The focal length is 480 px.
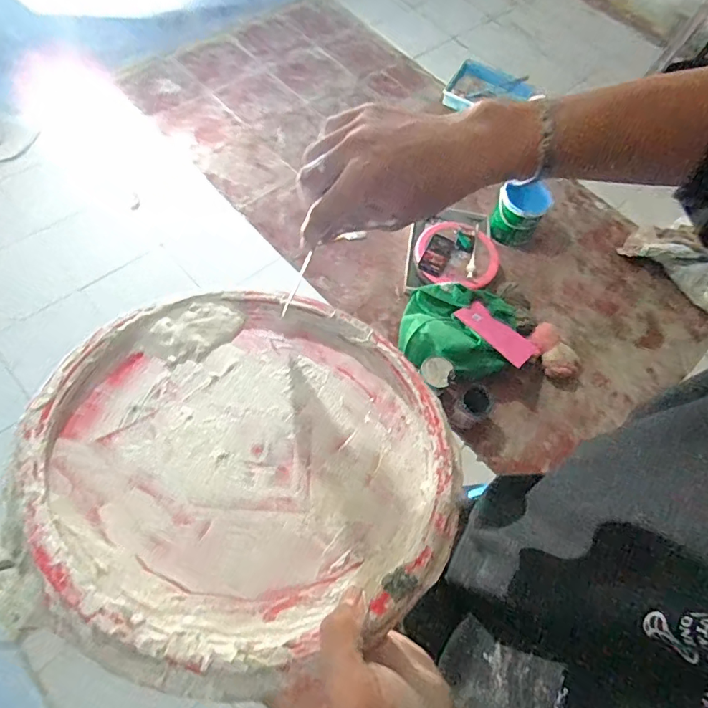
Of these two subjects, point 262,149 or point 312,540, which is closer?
point 312,540

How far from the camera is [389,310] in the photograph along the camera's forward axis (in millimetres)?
1664

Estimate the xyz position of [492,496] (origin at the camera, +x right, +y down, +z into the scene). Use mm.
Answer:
(131, 135, 451)

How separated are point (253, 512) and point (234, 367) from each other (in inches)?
4.96

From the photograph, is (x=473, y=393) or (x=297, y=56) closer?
(x=473, y=393)

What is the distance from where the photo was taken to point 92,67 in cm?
179.9

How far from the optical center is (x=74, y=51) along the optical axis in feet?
5.743

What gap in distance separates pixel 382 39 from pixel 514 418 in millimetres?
1959

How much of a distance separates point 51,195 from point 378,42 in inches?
63.92

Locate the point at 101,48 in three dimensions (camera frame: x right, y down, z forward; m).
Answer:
(-0.963, -1.165, 1.818)

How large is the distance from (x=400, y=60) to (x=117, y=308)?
5.706ft

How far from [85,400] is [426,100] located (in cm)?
231.2

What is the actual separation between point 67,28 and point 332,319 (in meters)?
1.998

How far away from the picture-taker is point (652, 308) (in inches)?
70.92

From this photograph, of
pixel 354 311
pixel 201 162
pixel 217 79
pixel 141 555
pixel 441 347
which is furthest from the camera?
pixel 217 79

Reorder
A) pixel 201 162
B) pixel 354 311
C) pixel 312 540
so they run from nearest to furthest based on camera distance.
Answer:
pixel 312 540
pixel 354 311
pixel 201 162

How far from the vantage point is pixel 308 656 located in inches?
10.57

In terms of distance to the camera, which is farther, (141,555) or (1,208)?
(1,208)

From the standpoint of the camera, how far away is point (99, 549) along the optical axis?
0.291 m

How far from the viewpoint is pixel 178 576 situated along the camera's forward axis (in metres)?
0.293

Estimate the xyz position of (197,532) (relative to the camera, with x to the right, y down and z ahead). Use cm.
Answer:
(-10.2, 11.7, 31.2)

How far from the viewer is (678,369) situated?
1.734 m

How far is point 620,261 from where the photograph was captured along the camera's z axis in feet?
6.097
